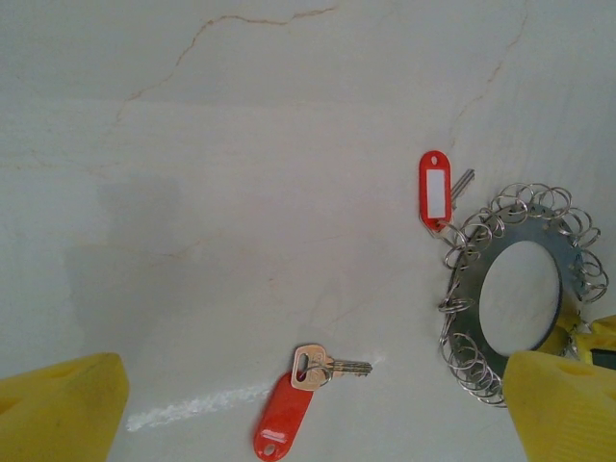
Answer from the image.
Operator: Is the tool center point of the end effector to the left of the tag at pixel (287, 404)? Return a boolean.
Robot: false
Operator: The gripper should steer clear of the tag. Does that mean moving down or up in the image?
Robot: up
